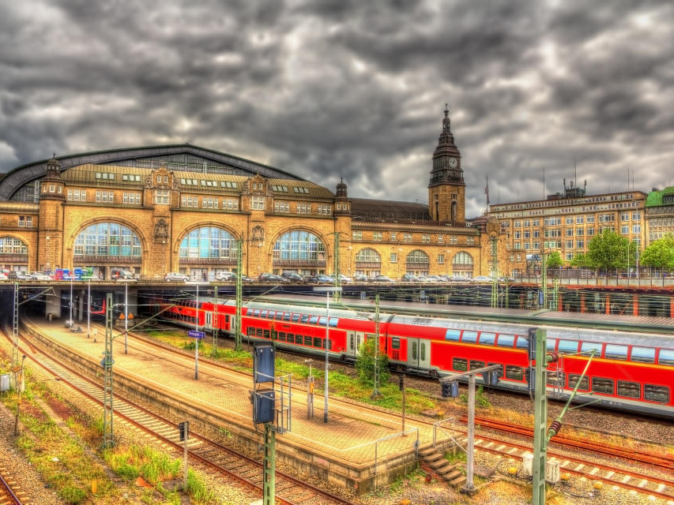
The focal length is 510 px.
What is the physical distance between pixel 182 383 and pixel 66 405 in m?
6.11

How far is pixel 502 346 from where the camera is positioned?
2757cm

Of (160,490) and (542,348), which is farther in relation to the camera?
(160,490)

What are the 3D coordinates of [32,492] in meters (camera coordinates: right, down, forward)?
(-10.09, 7.96, 16.91)

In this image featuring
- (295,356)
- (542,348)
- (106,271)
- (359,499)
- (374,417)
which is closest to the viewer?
(542,348)

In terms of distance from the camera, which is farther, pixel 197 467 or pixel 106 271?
pixel 106 271

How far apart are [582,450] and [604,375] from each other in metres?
4.86

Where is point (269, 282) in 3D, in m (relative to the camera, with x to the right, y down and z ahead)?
(-10.17, 4.45, 76.84)

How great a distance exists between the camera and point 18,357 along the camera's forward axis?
4000 cm

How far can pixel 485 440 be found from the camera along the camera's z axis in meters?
22.2

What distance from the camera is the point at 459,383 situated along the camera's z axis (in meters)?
31.5

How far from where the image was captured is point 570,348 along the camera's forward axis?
25256 millimetres

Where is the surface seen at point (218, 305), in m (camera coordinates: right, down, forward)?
(-11.69, 5.27, 50.60)

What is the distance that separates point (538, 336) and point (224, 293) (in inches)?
2533

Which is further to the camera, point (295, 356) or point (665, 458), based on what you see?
point (295, 356)

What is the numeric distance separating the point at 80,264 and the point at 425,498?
72.0 meters

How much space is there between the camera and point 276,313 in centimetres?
4326

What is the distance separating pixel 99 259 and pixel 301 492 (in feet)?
227

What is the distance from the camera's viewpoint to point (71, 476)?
59.4 ft

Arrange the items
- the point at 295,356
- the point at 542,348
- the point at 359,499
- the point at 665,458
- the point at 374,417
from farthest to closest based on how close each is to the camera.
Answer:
the point at 295,356 → the point at 374,417 → the point at 665,458 → the point at 359,499 → the point at 542,348

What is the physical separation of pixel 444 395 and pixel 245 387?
1652 centimetres

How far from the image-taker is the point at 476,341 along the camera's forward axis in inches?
1132

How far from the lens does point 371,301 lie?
50.1 m
